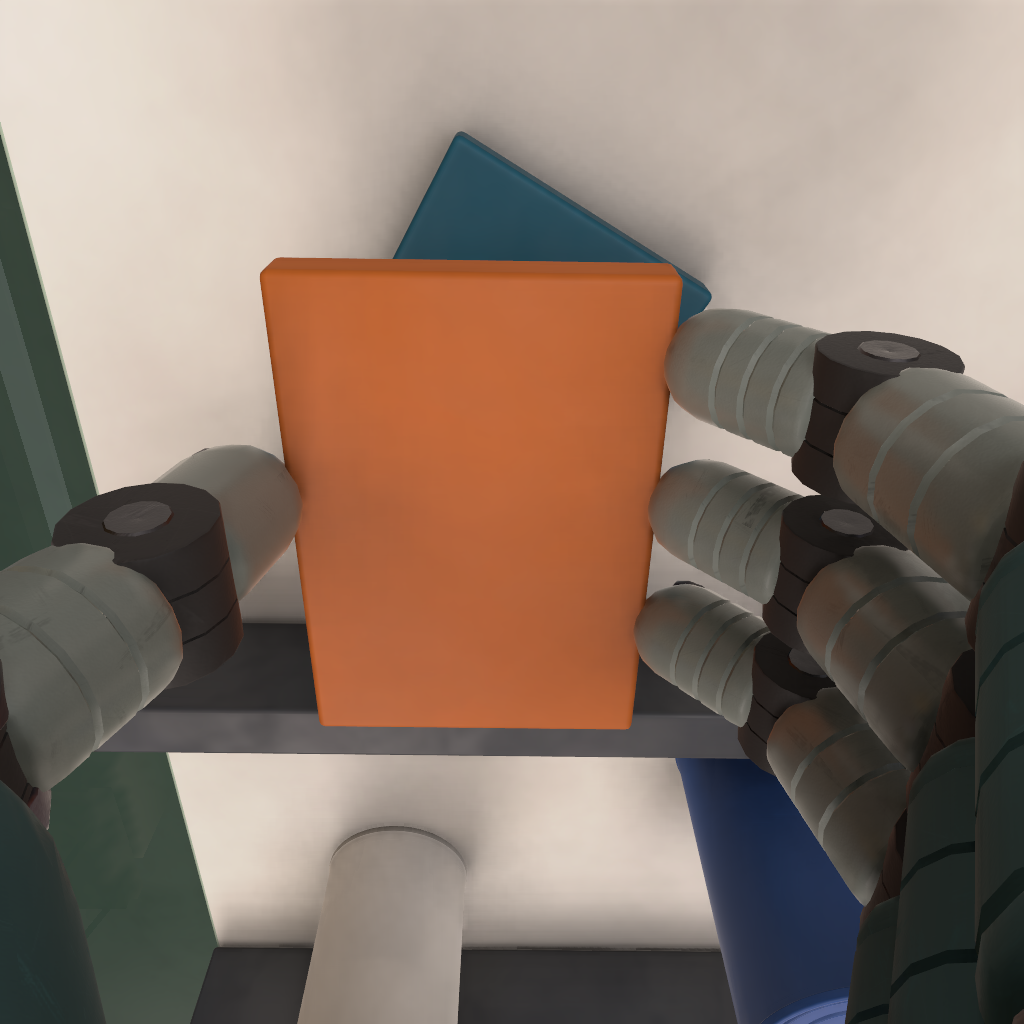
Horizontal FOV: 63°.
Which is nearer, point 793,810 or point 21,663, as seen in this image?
point 21,663

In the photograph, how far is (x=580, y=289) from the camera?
0.175 meters

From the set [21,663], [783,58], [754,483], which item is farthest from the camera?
[783,58]

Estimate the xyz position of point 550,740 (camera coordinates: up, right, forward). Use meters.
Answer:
(-0.081, 0.014, 0.294)

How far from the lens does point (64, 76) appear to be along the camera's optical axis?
23.5 centimetres

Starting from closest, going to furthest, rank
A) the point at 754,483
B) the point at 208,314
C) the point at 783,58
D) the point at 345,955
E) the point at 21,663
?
the point at 21,663
the point at 754,483
the point at 783,58
the point at 208,314
the point at 345,955

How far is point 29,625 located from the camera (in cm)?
13.5

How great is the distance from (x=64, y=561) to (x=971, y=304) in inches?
10.59

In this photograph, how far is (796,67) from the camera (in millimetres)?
234

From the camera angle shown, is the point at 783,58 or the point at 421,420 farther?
the point at 783,58

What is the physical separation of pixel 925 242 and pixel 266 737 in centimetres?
27.3

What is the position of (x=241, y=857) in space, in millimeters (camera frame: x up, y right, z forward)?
(-169, -132, 405)

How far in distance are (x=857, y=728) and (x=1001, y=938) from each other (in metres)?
0.111

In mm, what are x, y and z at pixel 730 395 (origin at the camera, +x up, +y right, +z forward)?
(24, 44, 167)

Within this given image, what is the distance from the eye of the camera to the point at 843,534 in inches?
6.58

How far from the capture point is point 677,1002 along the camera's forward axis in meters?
0.415

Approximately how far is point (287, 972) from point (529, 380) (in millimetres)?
377

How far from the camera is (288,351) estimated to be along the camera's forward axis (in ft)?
0.598

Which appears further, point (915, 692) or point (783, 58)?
point (783, 58)

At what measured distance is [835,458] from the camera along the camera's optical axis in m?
0.149

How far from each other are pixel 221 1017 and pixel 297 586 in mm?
240

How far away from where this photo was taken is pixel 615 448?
0.194 m

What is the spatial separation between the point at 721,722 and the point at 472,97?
21.6 cm
